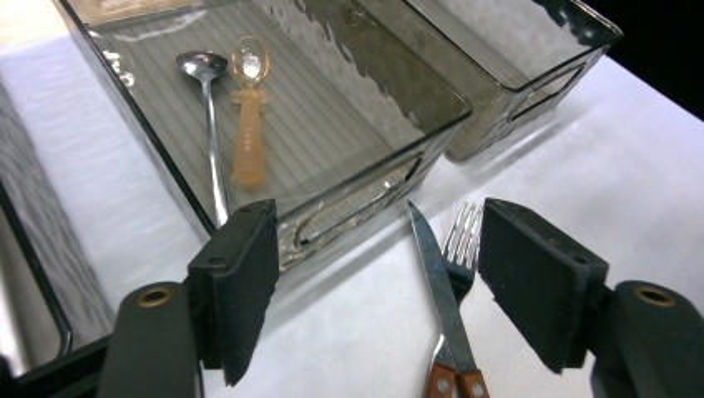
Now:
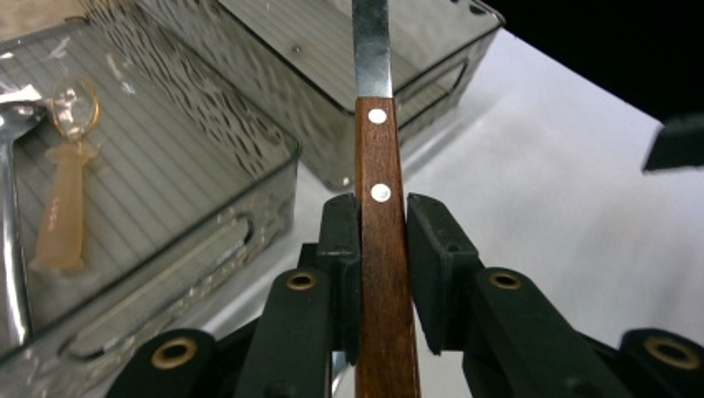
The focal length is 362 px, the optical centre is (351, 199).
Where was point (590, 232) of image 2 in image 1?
[673, 231]
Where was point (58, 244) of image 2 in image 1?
[250, 163]
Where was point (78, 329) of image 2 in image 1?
[321, 209]
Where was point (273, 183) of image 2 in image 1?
[444, 134]
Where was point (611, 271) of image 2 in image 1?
[693, 266]
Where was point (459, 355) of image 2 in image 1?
hidden
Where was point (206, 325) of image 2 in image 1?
[356, 248]
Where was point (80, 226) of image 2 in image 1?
[261, 153]
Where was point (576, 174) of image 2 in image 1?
[661, 181]
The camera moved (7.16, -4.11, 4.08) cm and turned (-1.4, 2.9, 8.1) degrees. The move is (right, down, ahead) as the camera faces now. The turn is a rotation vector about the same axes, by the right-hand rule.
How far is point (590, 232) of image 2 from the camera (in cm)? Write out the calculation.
Same point in image 1: (673, 231)
Lens distortion: small
Corrected for the turn = (673, 231) rotated by (1.4, -2.9, -8.1) degrees = (642, 179)
Shift in y = 179 - 232 = -53 px
Pixels from centre = 179 - 199 = -20 px
Depth = (focal length * move down - pixels from centre * move ahead) / shift = (362 * (-4.11) - (-20) * 4.08) / (-53) = (-1487.82 - (-81.6)) / (-53) = -1406.22 / (-53) = 26.5 cm
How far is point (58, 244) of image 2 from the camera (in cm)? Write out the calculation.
Same point in image 1: (250, 163)
Lens distortion: small
Corrected for the turn = (250, 163) rotated by (1.4, -2.9, -8.1) degrees = (225, 170)
Shift in x = 225 - 58 = 167 px
Pixels from centre = 225 - 351 = -126 px
Depth = (focal length * move right - pixels from centre * move ahead) / shift = (362 * 7.16 - (-126) * 4.08) / 167 = (2591.92 - (-514.08)) / 167 = 3106 / 167 = 18.6 cm
